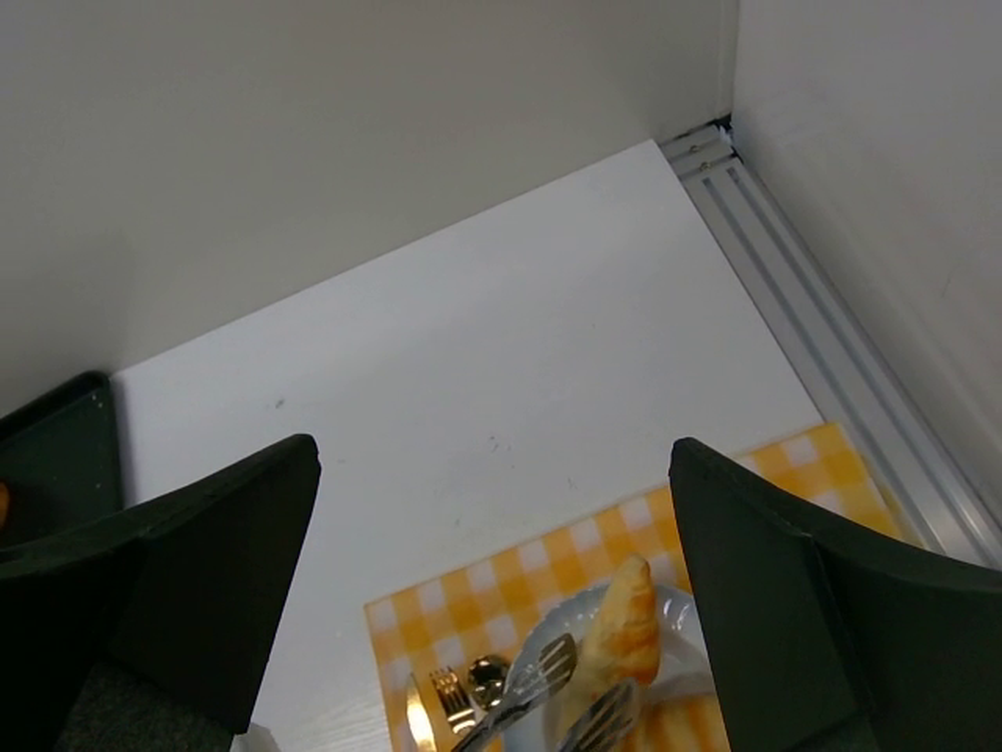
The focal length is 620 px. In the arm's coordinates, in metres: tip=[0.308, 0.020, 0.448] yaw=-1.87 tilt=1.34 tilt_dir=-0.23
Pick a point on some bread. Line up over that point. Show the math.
Bread: at (628, 622)
Where the gripper would land: (634, 591)
Gap right in the picture ≈ -0.006 m
Gap up in the picture ≈ -0.019 m
Picture right, in the arm's axes = (cos(yaw), sin(yaw)) = (cos(-1.87), sin(-1.87)) = (-0.295, -0.956)
Picture up, in the arm's axes = (-sin(yaw), cos(yaw)) = (0.956, -0.295)
Move = gap right · picture right + gap up · picture up = -0.006 · (-0.295, -0.956) + (-0.019) · (0.956, -0.295) = (-0.016, 0.011) m
Target = tip + move = (0.308, 0.020) + (-0.016, 0.011) = (0.292, 0.031) m
Distance to move = √((-0.016)² + 0.011²) = 0.019 m
Lined up before moving (within 0.02 m)? 0.019 < 0.02, so yes
